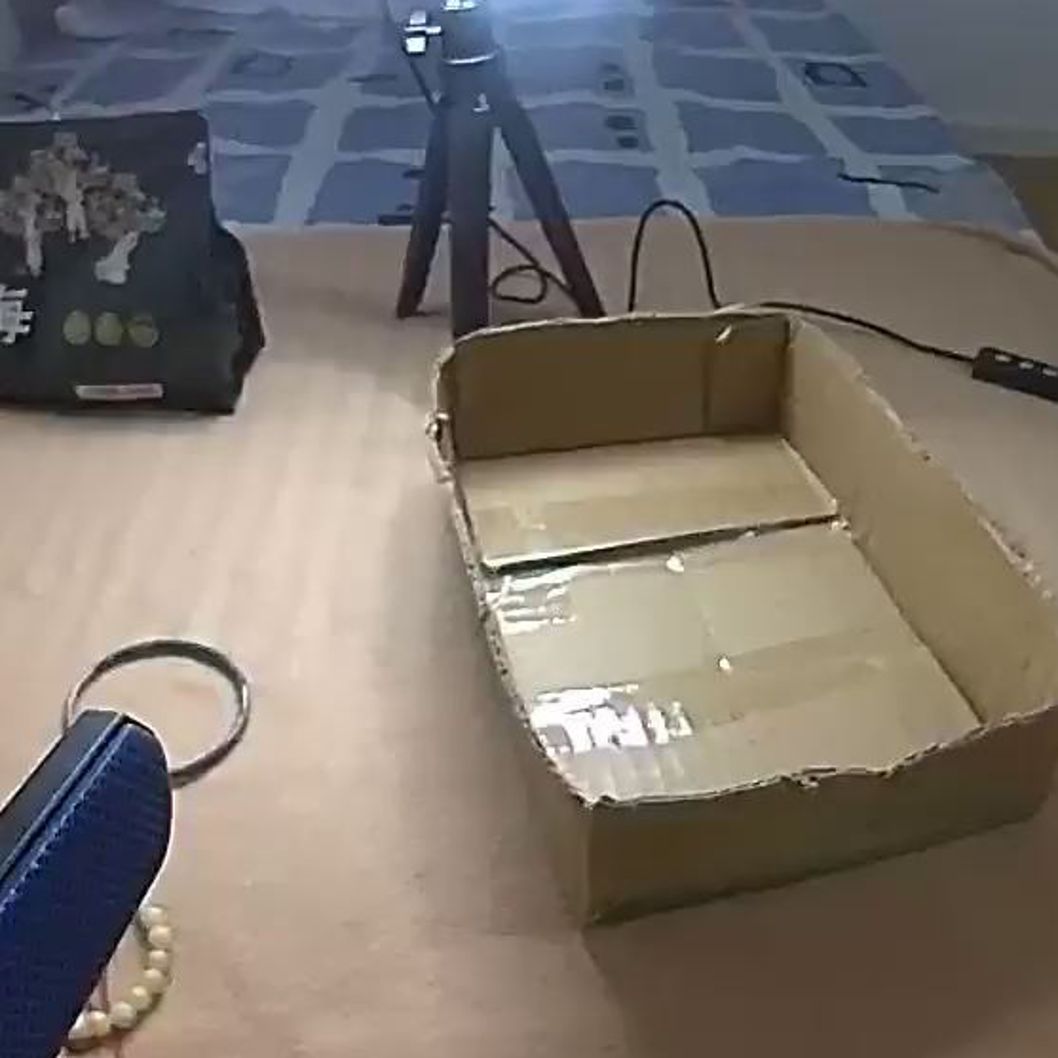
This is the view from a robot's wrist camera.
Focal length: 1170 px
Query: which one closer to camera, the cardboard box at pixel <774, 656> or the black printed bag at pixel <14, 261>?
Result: cardboard box
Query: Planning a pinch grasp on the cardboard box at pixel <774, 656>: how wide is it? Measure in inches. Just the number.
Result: 7.3
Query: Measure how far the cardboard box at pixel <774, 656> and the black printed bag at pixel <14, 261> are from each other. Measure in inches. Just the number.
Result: 16.3
